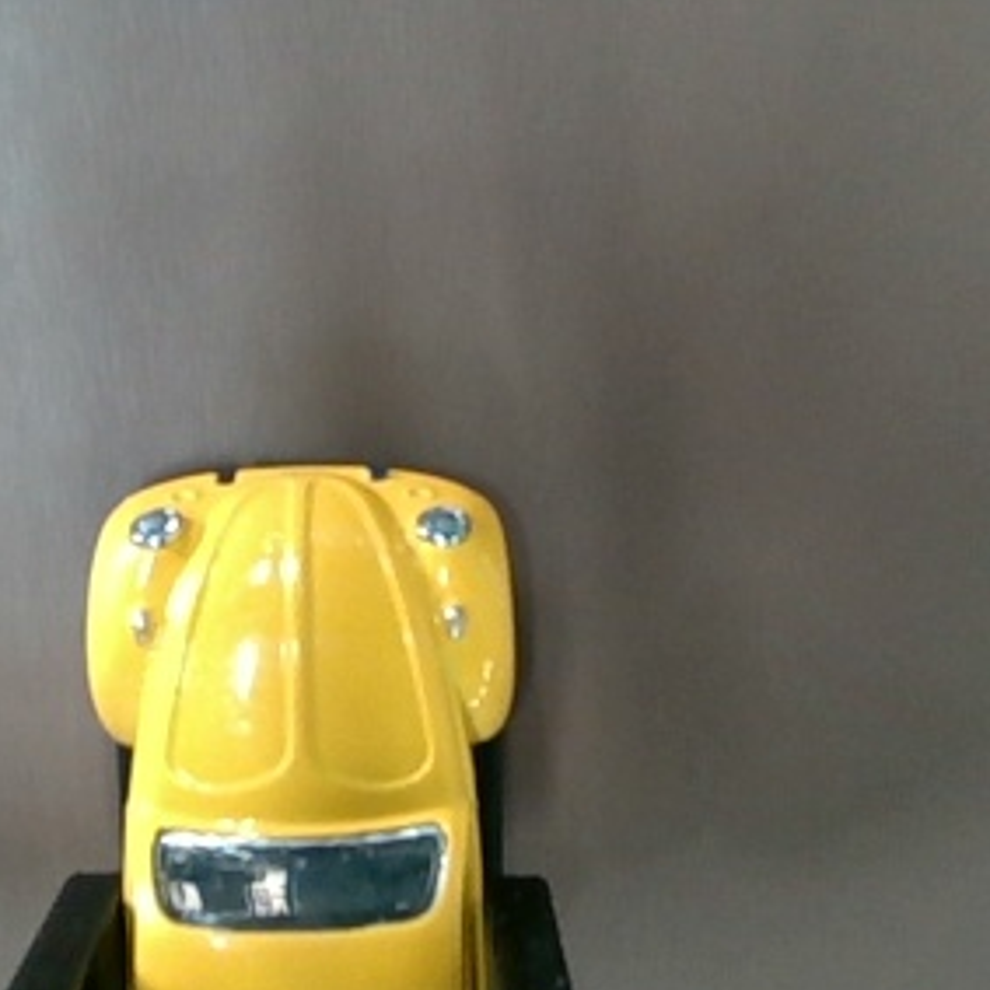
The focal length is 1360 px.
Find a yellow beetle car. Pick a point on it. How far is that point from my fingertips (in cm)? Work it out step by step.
Where the fingertips would meet: at (303, 947), depth ≈ 16.4 cm
Yellow beetle car: at (302, 638), depth ≈ 14.4 cm
Ahead = object depth - fingertip depth = 14.4 - 16.4 = -2.0 cm
Right of the fingertips ≈ 0.1 cm
Down from the fingertips ≈ -4.1 cm
Distance = sqrt(ahead^2 + right^2 + down^2) = sqrt((-2.0)^2 + 0.1^2 + (-4.1)^2) = 4.6 cm
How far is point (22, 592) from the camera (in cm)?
16.5
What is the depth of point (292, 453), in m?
0.164
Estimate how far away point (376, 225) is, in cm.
16.0
